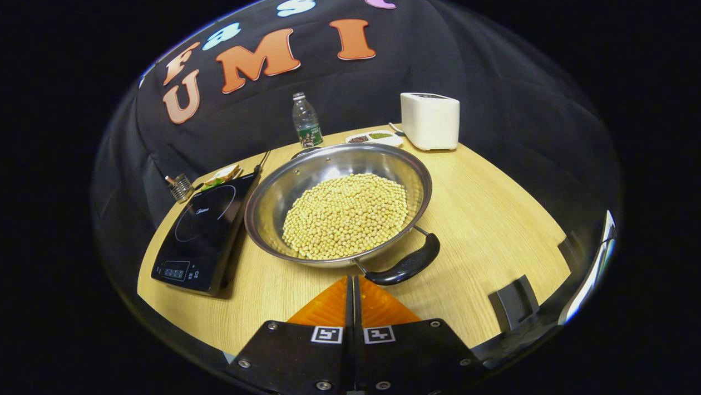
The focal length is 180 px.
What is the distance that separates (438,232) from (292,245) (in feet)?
0.685

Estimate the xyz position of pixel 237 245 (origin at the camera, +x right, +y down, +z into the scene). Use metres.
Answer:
(-0.203, 0.096, 0.263)

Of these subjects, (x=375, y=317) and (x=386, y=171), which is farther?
(x=386, y=171)

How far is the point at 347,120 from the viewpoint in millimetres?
746

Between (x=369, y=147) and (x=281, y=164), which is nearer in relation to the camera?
(x=369, y=147)

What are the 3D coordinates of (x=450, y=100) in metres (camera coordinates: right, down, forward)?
(0.247, -0.275, 0.331)

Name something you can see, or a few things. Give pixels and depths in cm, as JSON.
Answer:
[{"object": "small tray", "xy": [375, 139], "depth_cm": 52.8}, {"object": "toaster", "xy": [430, 121], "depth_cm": 37.3}, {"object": "induction cooktop", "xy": [203, 237], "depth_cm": 22.6}, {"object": "pot", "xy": [339, 206], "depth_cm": 27.7}, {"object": "bottle", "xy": [306, 128], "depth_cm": 40.6}, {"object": "wooden bench", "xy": [495, 220], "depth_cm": 22.0}]

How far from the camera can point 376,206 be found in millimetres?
262

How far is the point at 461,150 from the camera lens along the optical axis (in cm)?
42.5

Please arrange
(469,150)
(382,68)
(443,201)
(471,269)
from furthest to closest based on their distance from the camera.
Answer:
(382,68) → (469,150) → (443,201) → (471,269)

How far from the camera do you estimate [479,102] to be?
1.941 feet

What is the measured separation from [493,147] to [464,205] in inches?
29.20

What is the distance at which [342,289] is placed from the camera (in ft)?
0.386

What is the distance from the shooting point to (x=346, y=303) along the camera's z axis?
3.85 inches

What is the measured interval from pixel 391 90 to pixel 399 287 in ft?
2.705

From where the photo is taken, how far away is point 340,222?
0.826ft

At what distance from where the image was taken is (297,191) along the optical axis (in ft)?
1.036

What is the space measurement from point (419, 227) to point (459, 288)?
0.389 ft
